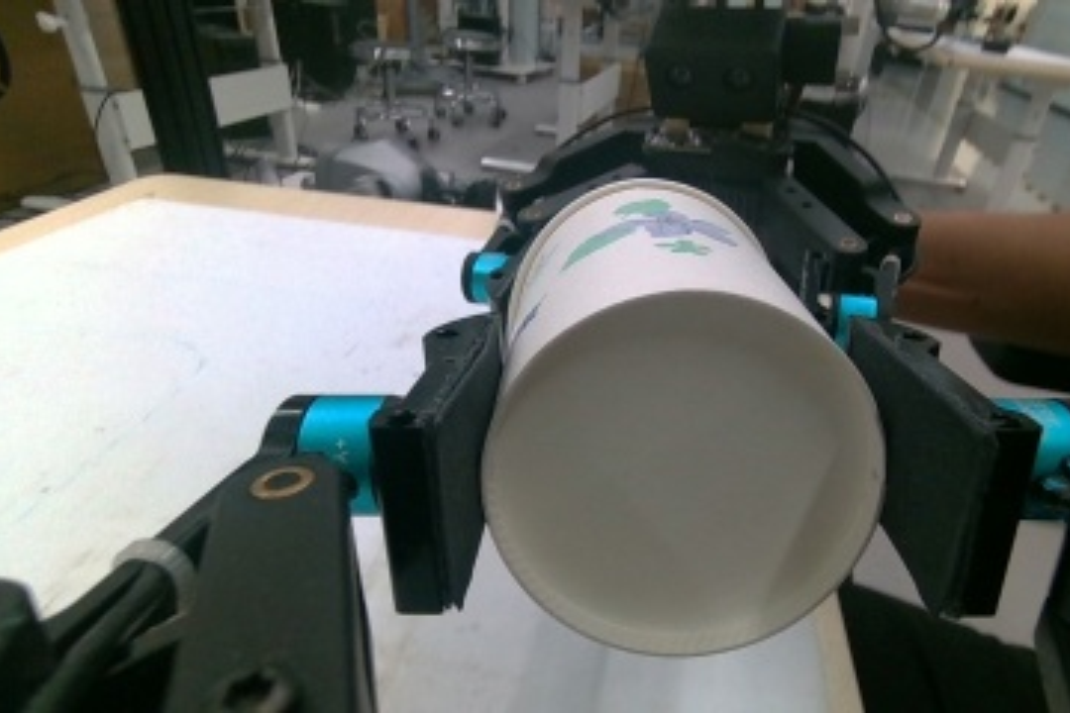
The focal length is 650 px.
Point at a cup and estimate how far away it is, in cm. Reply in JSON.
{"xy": [685, 476], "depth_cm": 8.7}
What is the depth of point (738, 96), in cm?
19.9
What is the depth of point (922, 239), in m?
0.30
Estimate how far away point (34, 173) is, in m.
2.04
